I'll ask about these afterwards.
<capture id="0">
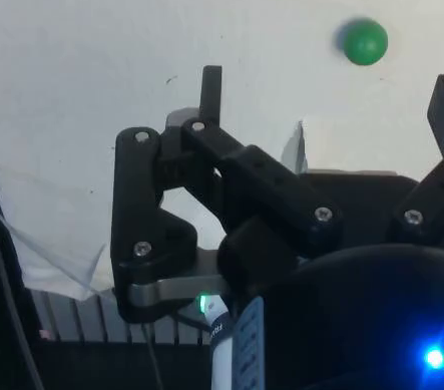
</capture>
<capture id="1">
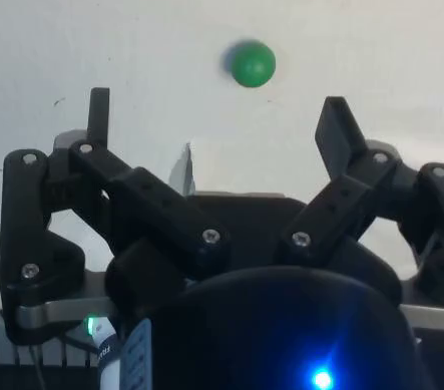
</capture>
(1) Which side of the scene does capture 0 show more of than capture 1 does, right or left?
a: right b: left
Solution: b
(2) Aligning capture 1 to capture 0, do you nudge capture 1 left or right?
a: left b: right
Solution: b
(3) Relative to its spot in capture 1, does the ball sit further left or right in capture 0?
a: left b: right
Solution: b
